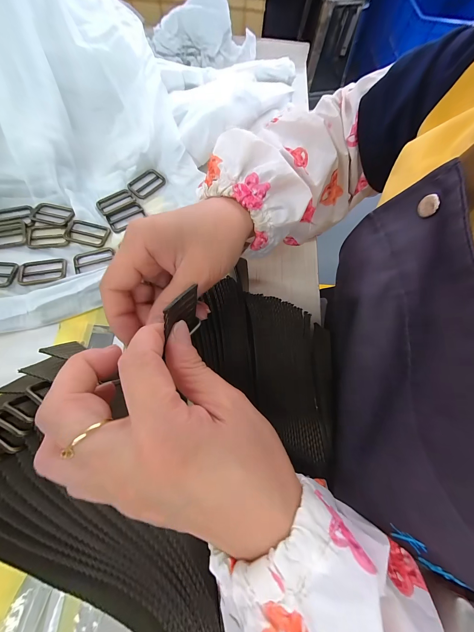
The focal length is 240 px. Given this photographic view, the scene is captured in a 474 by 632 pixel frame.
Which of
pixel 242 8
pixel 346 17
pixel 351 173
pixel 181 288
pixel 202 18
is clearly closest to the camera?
pixel 181 288

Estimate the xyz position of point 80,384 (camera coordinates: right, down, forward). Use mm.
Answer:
(-65, 29, 100)

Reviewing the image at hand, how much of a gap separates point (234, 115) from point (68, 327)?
12.18 inches

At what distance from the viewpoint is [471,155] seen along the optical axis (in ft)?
0.426

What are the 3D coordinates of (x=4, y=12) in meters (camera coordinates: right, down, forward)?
(-0.233, -0.304, 0.241)

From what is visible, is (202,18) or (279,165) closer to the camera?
(279,165)

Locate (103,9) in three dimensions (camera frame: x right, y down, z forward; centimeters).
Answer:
(-16.3, -37.4, 29.4)

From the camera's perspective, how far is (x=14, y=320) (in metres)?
0.228

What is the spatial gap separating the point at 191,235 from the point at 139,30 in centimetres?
35.9

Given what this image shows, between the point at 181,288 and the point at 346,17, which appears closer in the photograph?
the point at 181,288

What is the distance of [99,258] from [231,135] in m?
0.183

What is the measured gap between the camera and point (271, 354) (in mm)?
221

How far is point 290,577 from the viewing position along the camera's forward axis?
0.087 metres

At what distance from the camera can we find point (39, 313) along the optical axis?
0.233m

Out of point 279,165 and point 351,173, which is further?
point 351,173

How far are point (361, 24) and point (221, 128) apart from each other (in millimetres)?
2190

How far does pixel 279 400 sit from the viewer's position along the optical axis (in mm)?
205

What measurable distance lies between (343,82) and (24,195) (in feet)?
7.754

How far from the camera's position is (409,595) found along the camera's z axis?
0.348 ft

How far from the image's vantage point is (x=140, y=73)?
28.2cm

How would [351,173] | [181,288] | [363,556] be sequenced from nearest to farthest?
[363,556], [181,288], [351,173]

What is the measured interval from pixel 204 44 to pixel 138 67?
0.602ft

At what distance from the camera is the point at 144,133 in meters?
0.290
